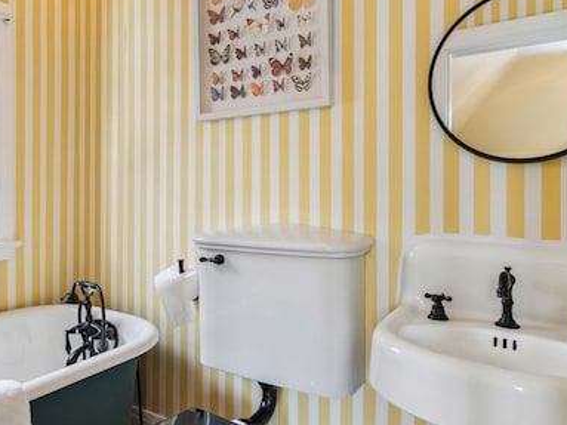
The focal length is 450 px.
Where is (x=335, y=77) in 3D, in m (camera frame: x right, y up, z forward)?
(0.18, 0.50, 1.66)

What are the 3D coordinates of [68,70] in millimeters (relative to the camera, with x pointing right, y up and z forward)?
(-1147, 760, 2241)

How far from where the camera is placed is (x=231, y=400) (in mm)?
1903

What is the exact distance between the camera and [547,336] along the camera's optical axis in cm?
129

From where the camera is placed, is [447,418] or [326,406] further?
[326,406]

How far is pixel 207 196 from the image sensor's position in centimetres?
193

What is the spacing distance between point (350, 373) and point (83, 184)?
1.68 metres

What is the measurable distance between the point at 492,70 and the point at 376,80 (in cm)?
35

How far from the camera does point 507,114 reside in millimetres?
1433

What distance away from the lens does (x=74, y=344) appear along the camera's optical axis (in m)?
2.06

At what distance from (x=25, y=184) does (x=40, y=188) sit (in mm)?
79

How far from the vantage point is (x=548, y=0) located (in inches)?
54.1

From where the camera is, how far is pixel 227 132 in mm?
1883

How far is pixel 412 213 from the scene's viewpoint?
5.16 feet

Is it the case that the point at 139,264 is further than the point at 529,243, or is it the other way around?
the point at 139,264

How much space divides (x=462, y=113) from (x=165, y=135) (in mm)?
1243

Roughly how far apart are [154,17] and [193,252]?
3.70 feet

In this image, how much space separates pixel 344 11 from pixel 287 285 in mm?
999

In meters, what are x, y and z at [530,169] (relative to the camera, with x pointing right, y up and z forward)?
(0.72, 0.13, 1.43)

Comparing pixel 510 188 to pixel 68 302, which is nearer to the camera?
pixel 510 188

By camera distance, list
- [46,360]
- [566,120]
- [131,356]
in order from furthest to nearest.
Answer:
[46,360] → [131,356] → [566,120]

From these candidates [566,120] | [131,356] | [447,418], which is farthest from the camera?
[131,356]

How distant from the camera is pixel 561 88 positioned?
1375 mm
